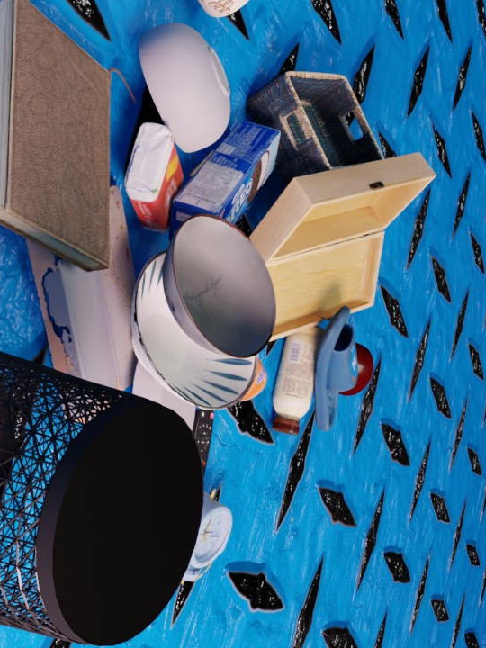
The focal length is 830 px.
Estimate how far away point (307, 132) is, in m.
1.089
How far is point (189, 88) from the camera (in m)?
0.841
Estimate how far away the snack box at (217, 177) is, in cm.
96.6
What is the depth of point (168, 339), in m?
0.845
